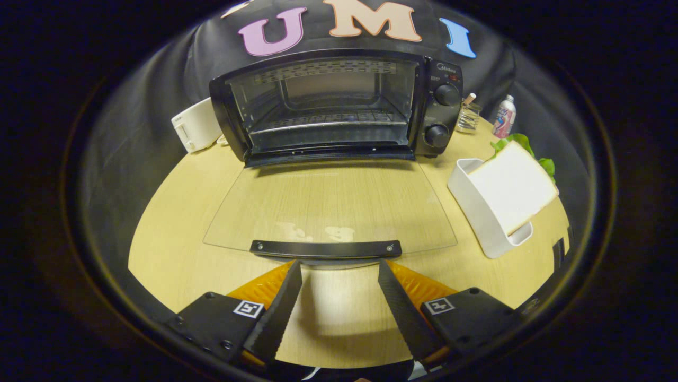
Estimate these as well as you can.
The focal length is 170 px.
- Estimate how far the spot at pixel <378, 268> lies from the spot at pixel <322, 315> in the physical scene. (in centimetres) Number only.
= 7.8
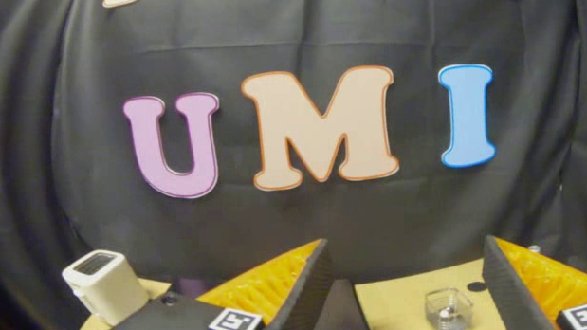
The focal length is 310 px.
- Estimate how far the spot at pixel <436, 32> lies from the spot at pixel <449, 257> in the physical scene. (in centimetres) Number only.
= 74.5
